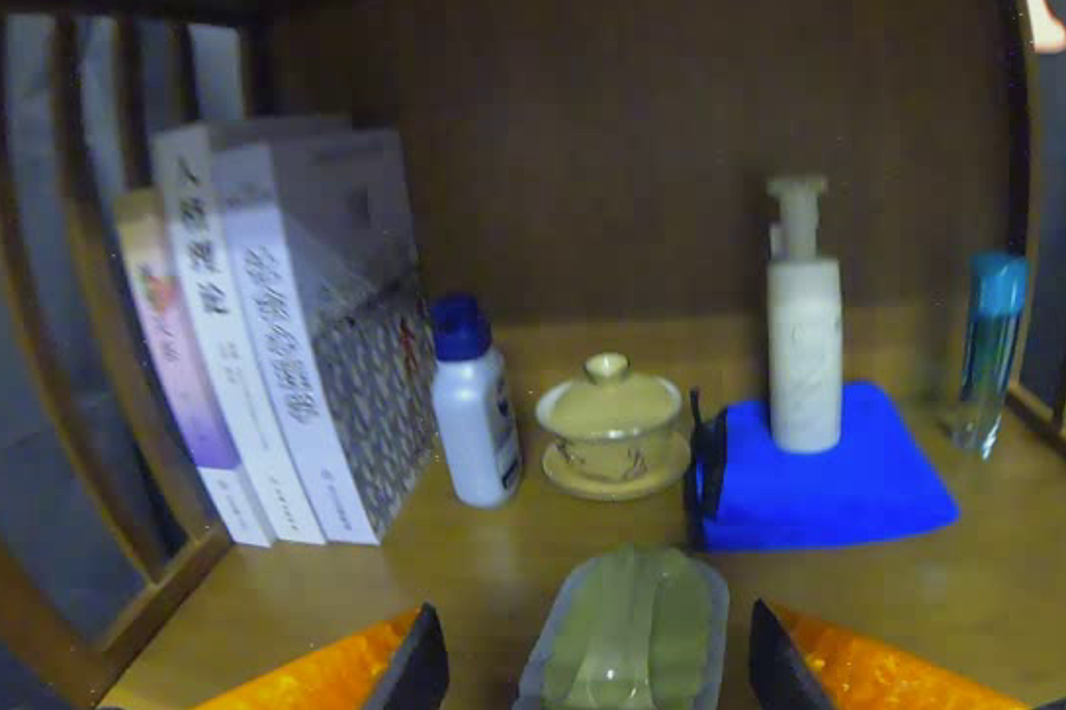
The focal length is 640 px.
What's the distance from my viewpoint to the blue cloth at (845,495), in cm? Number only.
30.9

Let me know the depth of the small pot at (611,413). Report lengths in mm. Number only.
338

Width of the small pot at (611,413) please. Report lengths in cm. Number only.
7.2

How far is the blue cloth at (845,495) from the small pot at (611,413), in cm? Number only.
13.5

